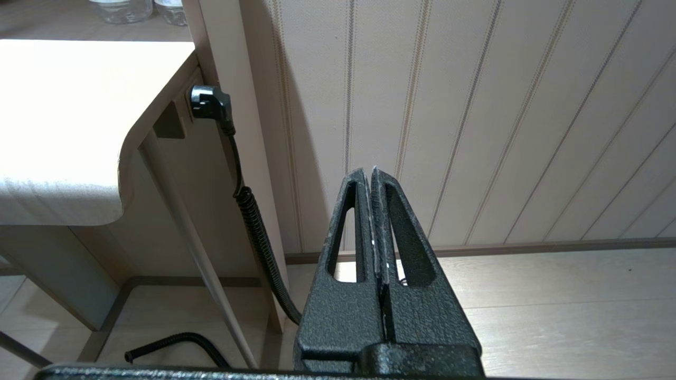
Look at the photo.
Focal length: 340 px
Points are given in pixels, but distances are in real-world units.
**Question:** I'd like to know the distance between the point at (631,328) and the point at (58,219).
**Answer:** 1223 millimetres

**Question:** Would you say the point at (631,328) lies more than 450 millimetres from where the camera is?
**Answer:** yep

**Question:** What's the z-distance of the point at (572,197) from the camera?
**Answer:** 849 millimetres

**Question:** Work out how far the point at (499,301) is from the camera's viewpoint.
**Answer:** 936 millimetres

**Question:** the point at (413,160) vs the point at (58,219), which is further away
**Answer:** the point at (413,160)

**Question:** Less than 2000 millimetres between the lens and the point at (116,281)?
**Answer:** yep

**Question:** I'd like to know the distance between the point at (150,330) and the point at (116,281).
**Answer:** 178 millimetres

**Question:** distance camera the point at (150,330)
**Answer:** 888 millimetres

